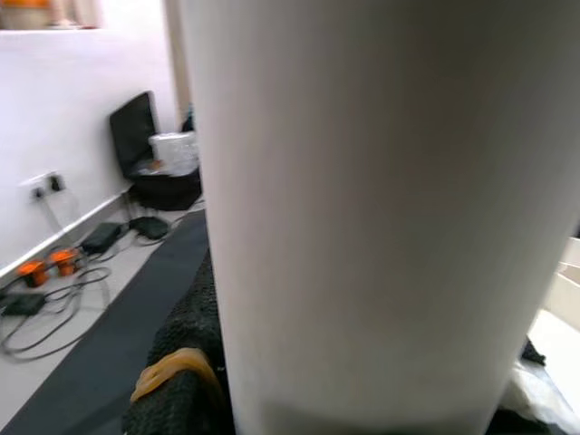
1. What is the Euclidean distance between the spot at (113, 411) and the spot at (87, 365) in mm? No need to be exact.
They're about 44 mm apart.
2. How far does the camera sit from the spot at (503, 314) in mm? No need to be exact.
I'd estimate 54 mm.
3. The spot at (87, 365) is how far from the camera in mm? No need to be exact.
The spot at (87, 365) sits about 244 mm away.
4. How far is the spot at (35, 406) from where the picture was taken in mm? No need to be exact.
Roughly 220 mm.
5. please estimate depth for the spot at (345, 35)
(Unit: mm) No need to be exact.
Depth: 45 mm.
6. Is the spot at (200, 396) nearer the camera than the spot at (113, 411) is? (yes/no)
yes
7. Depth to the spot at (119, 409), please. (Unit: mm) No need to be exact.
It's roughly 218 mm from the lens.
